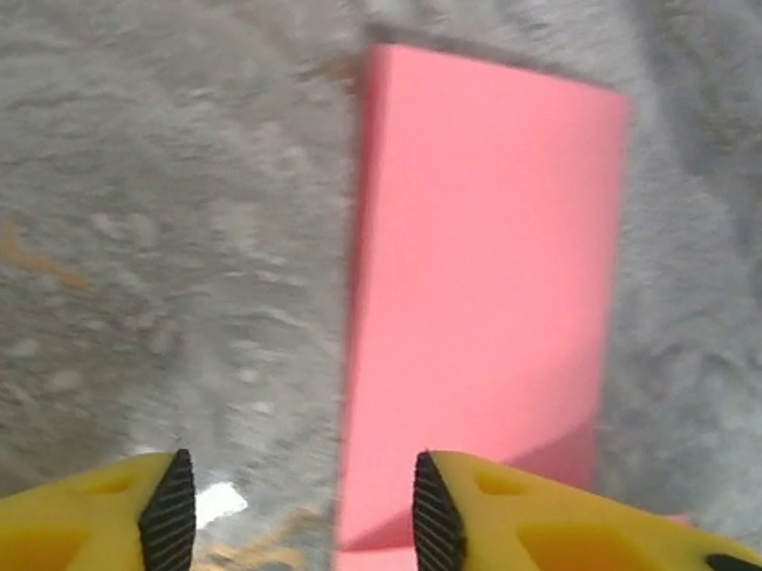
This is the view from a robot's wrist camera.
Input: Could you tell me how far to the left or right the paper located at 484,267 is from the fingers? (in centimeters)
Output: right 4.0 cm
Input: Give the up/down error between the gripper's forward axis and the paper located at 484,267, measured in the wrist camera view. (in centimeters)
Output: up 0.1 cm
Input: What's the forward offset of the paper located at 484,267 from the fingertips along the tool axis? (in centimeters)
Output: about 6.3 cm
